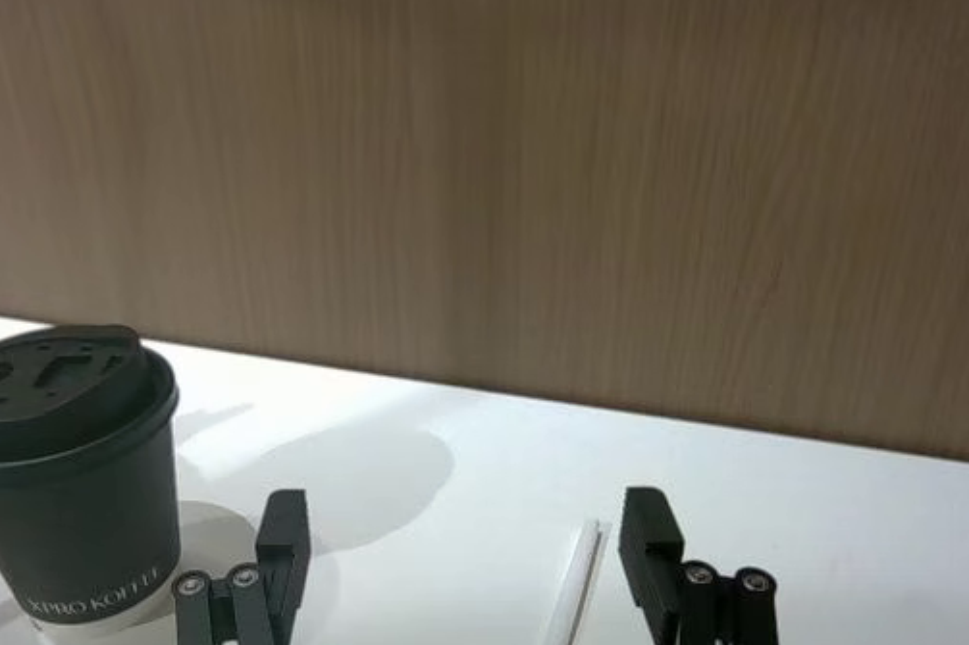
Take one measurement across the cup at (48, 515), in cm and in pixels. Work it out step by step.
Real span ≈ 11.8 cm
Endpoints: (44, 330), (51, 632)
Span in pixels = √((51 − 44)² + (632 − 330)²) = 302 px
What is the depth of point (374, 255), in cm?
44.0
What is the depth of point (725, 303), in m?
0.383
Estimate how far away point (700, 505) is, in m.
0.365
